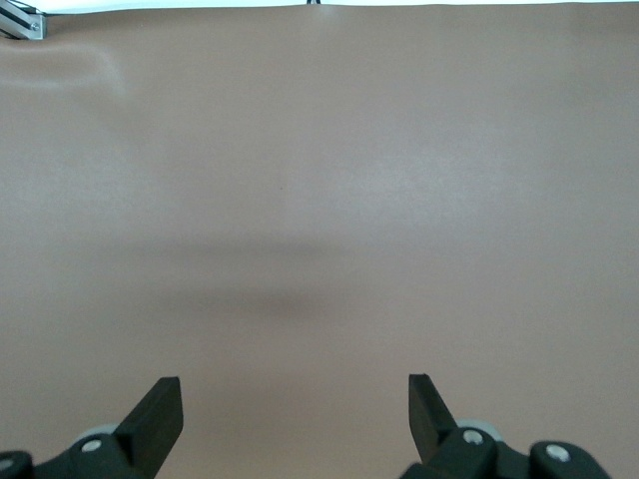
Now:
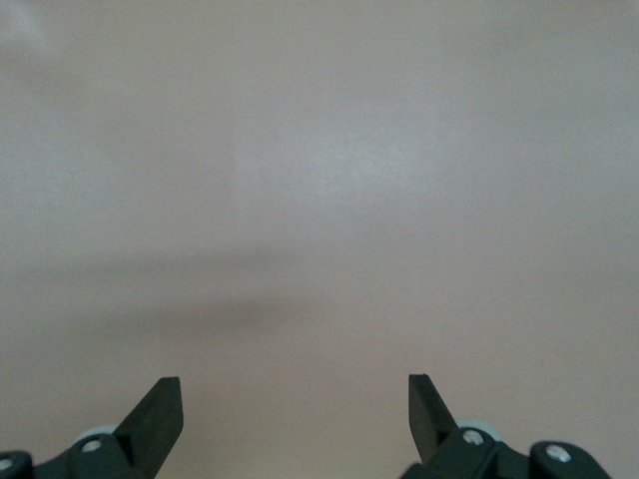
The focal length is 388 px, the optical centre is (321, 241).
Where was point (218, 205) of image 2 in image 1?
[264, 245]
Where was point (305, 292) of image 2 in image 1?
[344, 341]
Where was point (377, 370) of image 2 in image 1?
hidden
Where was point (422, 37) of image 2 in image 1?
[489, 84]
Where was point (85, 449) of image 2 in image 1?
on the gripper
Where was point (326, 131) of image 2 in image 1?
[380, 178]
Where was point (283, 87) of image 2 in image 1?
[338, 131]
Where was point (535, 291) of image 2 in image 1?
[601, 366]
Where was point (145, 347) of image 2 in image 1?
[184, 378]
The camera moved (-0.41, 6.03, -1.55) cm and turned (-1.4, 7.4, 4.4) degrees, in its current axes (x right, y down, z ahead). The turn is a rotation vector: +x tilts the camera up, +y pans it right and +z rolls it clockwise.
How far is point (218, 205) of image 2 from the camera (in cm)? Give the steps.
Same point in image 1: (264, 245)
Lens distortion: small
Corrected for the turn = (264, 245) rotated by (1.4, -7.4, -4.4) degrees = (212, 242)
Parallax in y = 242 - 205 = 37 px
Pixels from centre = 242 - 241 = 1 px
Depth = (focal length * move down - pixels from centre * move ahead) / parallax = (388 * 6.03 - 1 * (-1.55)) / 37 = (2339.64 - (-1.55)) / 37 = 2341.19 / 37 = 63.3 cm
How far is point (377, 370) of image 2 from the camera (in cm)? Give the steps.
Same point in image 1: hidden, so can't triangulate
Depth ~ 67.3 cm
